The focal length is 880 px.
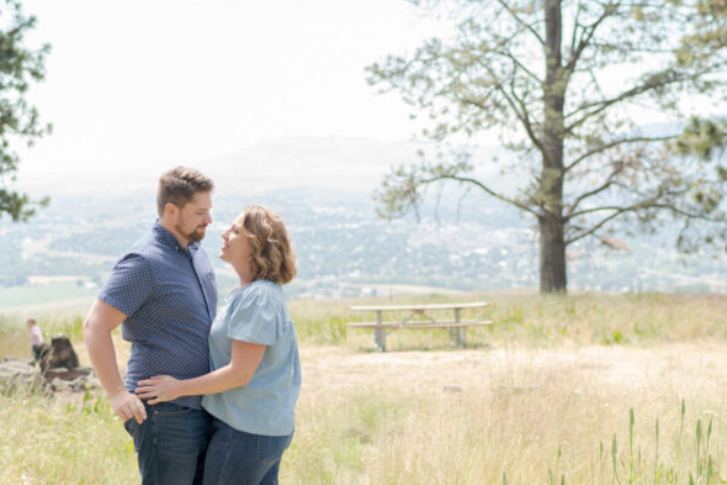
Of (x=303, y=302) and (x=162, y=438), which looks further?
(x=303, y=302)

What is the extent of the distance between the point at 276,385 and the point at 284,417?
13cm

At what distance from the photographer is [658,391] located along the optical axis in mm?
7873

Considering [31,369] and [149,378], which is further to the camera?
[31,369]

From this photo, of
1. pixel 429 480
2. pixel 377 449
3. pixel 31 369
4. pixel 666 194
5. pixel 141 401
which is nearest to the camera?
pixel 141 401

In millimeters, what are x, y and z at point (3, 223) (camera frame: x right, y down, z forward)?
(-6670, -347, 15822)

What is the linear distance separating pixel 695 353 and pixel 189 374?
415 inches

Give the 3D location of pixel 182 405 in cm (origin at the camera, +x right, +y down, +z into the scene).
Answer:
(-71, 64, 343)

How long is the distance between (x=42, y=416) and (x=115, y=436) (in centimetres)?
97

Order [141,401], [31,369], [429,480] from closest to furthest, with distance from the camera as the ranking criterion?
[141,401]
[429,480]
[31,369]

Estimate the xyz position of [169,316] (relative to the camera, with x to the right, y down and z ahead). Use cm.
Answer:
(-77, 30, 346)

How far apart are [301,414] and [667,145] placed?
417 inches

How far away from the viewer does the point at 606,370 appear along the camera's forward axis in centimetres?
1043

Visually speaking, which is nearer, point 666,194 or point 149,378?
point 149,378

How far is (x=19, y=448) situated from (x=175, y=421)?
2.94 m

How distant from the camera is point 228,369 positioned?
10.9 feet

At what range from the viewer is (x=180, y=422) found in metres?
3.43

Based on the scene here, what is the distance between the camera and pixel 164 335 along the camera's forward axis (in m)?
3.46

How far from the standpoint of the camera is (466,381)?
32.5ft

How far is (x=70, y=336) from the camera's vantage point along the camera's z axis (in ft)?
47.3

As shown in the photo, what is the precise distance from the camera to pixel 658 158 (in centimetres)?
2024

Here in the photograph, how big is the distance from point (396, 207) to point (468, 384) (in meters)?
10.7

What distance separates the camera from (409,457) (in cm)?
494
